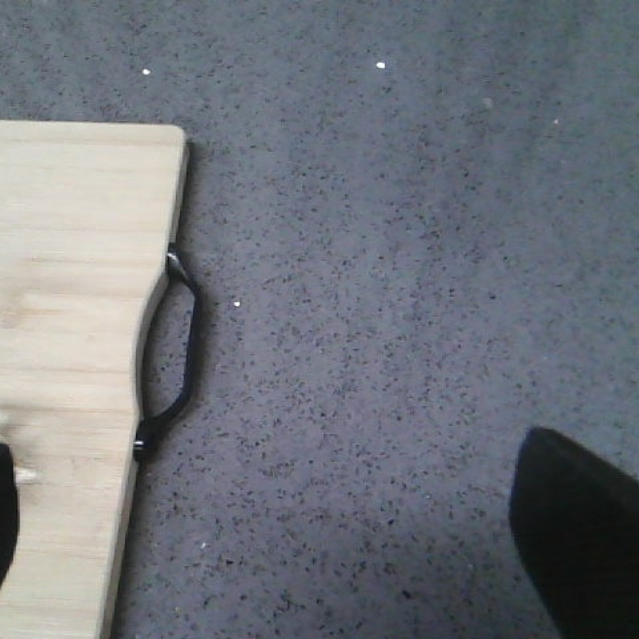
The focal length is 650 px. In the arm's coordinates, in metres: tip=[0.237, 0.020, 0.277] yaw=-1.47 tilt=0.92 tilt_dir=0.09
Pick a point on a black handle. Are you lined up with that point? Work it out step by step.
Black handle: pixel (192, 349)
Going straight down, the gripper lands at: (274, 612)
Error right in the image ≈ -0.035 m
Error up in the image ≈ 0.112 m
Image right, in the arm's axes = (cos(yaw), sin(yaw)) = (cos(-1.47), sin(-1.47)) = (0.101, -0.995)
Image up, in the arm's axes = (-sin(yaw), cos(yaw)) = (0.995, 0.101)
Move = error right · image right + error up · image up = -0.035 · (0.101, -0.995) + 0.112 · (0.995, 0.101) = (0.108, 0.046) m
Goal = tip + move = (0.237, 0.020) + (0.108, 0.046) = (0.345, 0.066) m
Distance to move = √(0.108² + 0.046²) = 0.117 m
Lined up (within 0.02 m)? 0.117 ≥ 0.02, so no
